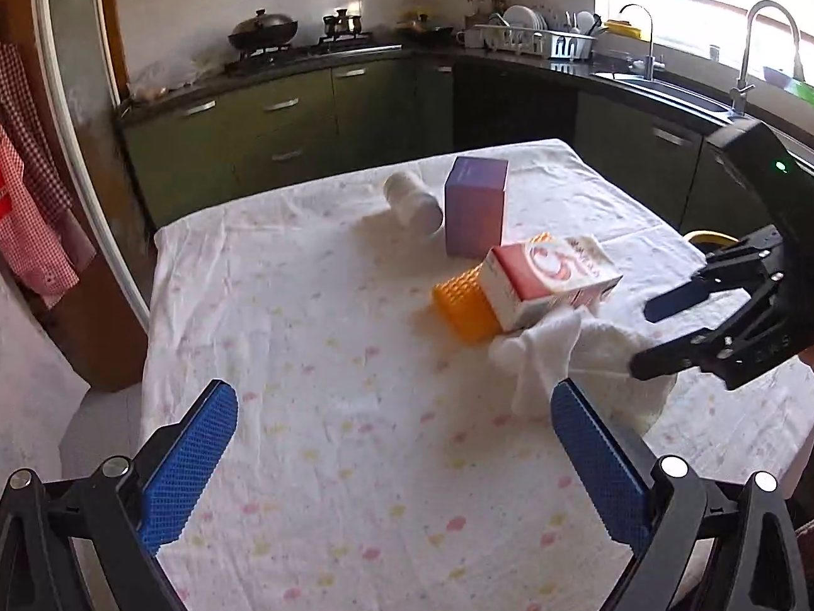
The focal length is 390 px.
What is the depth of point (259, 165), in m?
1.482
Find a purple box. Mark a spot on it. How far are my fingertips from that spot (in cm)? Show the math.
Where the fingertips would meet: pixel (388, 380), depth ≈ 13.1 cm
Purple box: pixel (474, 186), depth ≈ 32.6 cm
Forward = object depth − fingertip depth = 32.6 − 13.1 = 19.5 cm
Right of the fingertips ≈ 7.5 cm
Down from the fingertips ≈ -11.5 cm
Straight-line distance = √(forward² + right² + down²) = √(19.5² + 7.5² + (-11.5)²) = 23.8 cm
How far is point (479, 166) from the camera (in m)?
0.360
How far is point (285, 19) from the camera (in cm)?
137.3
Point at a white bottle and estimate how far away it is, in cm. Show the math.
Pixel: (415, 209)
Edge pixels: (396, 218), (428, 191)
Span in pixels = √((428 − 396)² + (218 − 191)²) = 42 px
True span ≈ 4.3 cm
Depth = focal length × true span / span in pixels = 390 × 4.3 / 42 = 39.9 cm
